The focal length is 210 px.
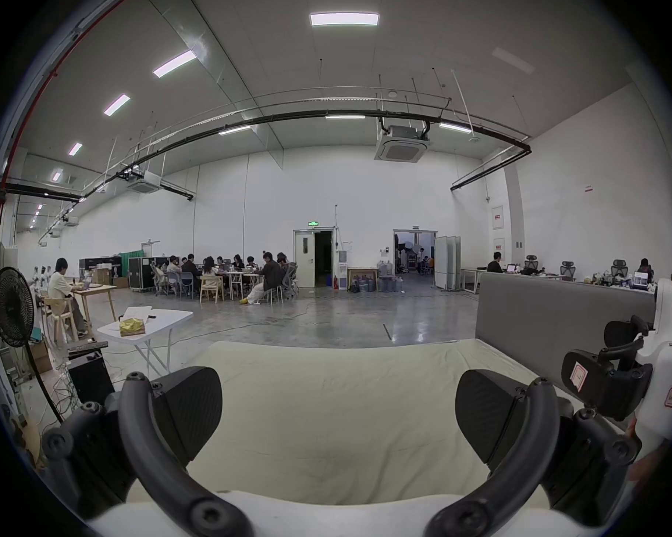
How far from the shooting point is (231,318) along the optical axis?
11.855 feet

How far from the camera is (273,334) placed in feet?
9.545

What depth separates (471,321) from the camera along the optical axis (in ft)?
10.361

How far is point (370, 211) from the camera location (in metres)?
7.241

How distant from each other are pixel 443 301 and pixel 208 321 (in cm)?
541.7

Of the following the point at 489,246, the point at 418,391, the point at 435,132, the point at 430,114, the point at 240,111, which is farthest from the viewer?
the point at 489,246

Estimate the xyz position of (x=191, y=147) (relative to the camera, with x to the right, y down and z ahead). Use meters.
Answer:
(-5.379, -4.469, 5.690)

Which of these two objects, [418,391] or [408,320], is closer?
[418,391]

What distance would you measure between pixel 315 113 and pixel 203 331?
4150mm

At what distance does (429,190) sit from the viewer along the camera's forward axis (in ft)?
23.321

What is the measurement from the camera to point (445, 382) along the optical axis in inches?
32.72

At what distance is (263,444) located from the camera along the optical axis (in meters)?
0.509

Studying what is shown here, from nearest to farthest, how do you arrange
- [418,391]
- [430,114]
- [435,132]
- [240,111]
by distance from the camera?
[418,391] < [240,111] < [430,114] < [435,132]

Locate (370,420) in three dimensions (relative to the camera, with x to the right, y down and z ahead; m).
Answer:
(0.126, 0.577, 0.649)

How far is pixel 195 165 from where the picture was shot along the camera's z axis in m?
7.165

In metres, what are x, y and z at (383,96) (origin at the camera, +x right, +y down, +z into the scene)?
(1.170, -4.421, 4.084)

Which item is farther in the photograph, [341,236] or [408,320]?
[341,236]

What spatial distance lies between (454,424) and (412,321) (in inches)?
122.74

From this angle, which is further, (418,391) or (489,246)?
(489,246)

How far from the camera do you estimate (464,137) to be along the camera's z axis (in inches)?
215.73

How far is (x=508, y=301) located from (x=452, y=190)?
7764 mm

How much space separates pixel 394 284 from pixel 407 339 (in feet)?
12.881

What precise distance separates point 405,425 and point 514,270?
211.59 inches
